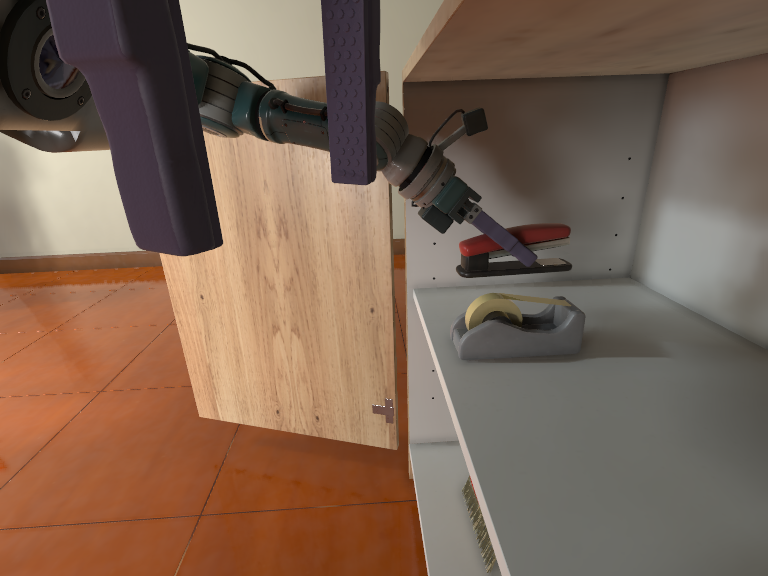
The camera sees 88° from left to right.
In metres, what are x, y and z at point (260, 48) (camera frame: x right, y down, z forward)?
(-0.655, -1.269, 2.115)

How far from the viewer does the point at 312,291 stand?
2.502 ft

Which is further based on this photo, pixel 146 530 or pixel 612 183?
pixel 146 530

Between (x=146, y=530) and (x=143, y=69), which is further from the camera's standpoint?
(x=146, y=530)

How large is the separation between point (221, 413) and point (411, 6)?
216.6 centimetres

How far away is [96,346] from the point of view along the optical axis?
1516mm

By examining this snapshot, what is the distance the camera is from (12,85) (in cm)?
11.7

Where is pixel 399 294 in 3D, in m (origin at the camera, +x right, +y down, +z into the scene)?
(0.074, 0.031, 1.902)

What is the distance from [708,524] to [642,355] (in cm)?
23.8

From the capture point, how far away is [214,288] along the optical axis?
32.36 inches

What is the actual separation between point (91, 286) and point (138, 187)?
2598 millimetres

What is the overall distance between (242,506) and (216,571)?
13.2 centimetres

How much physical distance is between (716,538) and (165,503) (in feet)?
3.077

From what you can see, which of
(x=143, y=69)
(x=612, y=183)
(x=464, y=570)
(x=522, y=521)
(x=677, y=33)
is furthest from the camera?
(x=612, y=183)

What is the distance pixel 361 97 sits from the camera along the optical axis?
0.150 meters

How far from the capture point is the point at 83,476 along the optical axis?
3.014 feet

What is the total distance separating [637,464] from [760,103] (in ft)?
1.522

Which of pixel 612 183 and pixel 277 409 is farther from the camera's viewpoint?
pixel 277 409

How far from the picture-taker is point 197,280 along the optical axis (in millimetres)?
826

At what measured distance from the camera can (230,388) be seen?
35.90 inches

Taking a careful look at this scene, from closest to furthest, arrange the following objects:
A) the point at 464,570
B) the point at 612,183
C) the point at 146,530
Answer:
the point at 464,570 → the point at 612,183 → the point at 146,530

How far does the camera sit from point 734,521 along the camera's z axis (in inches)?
10.88

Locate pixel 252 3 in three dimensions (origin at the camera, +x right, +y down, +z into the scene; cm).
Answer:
(-67.3, -145.7, 204.3)
